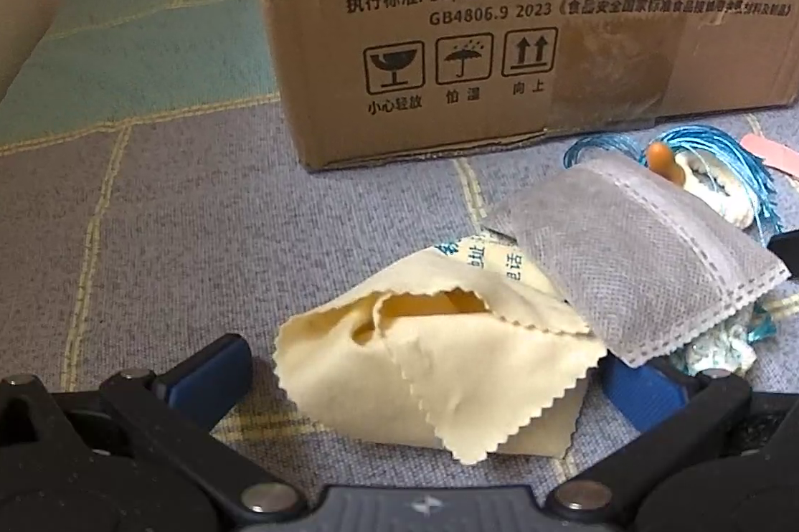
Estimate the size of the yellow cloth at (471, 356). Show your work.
True size ≈ 7.4 cm
Edge pixels: (293, 316), (582, 381)
Size in the image = √((582 − 293)² + (381 − 316)²) = 296 px
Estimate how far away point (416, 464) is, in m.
0.13
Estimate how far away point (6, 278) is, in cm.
16.6
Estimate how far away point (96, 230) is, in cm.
18.3
